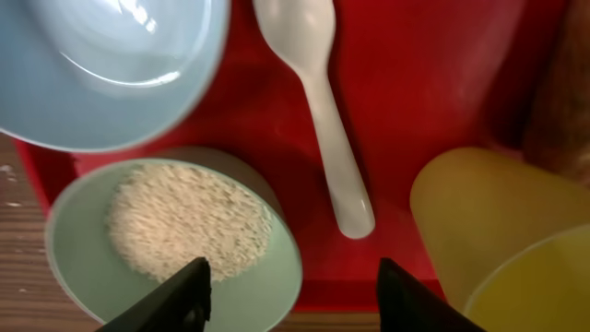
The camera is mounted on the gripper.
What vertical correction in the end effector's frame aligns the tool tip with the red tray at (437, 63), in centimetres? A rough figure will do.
Move 5 centimetres up.

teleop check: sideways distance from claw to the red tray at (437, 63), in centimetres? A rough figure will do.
Roughly 7 centimetres right.

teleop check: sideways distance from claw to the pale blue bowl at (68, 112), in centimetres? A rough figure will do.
Roughly 10 centimetres left.

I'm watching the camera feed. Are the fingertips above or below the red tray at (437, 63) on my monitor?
In the photo, the fingertips are below the red tray at (437, 63).

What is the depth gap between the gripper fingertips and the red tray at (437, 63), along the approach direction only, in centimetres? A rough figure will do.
9 centimetres forward.

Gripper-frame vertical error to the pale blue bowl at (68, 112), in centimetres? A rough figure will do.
It's 4 centimetres up.

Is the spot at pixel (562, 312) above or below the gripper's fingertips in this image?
In the image, the spot at pixel (562, 312) is below the gripper's fingertips.

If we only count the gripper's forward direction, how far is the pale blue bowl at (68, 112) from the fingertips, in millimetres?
59 millimetres from the fingertips.

